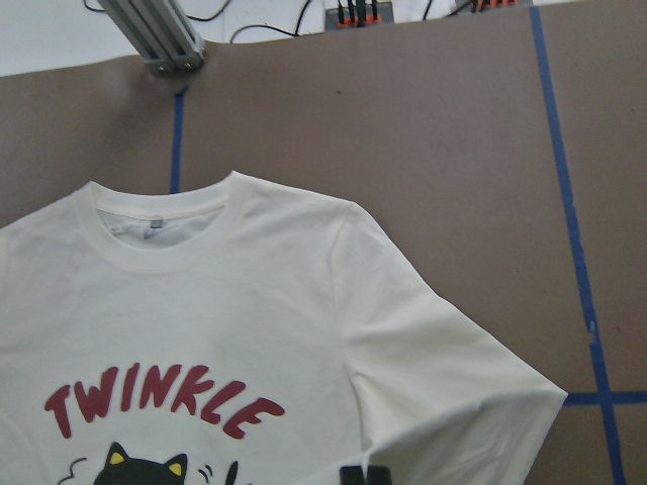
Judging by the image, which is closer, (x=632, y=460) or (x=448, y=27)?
(x=632, y=460)

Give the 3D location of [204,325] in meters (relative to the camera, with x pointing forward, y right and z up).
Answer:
(0.462, -0.119, -0.084)

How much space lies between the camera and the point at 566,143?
46.2 cm

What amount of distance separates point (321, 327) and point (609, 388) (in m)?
0.25

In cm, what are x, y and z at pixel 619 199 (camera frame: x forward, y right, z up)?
(44.0, 27.8, 3.9)

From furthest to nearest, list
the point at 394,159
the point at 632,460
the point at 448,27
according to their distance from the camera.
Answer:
the point at 448,27 → the point at 394,159 → the point at 632,460

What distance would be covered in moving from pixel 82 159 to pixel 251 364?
0.31 m

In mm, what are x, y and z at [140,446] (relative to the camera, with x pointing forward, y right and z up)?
(434, -172, -191)

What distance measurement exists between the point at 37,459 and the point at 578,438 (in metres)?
0.49

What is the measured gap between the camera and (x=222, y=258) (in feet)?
1.58

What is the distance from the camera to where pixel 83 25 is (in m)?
0.74

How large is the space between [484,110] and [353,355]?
0.931 ft

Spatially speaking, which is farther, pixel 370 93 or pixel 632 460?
pixel 370 93

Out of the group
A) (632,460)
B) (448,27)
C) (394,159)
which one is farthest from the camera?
(448,27)

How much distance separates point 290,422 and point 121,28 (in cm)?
42.8

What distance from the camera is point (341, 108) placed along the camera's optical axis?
51.1 cm

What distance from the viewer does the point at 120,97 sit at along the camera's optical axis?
0.56m

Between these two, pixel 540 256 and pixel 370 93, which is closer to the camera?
pixel 540 256

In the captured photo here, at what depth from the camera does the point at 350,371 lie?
0.43 meters

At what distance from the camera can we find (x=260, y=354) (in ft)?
1.47

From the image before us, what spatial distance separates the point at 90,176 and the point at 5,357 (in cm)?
21.0

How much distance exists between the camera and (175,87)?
54.8 centimetres

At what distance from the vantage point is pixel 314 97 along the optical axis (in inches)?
20.43
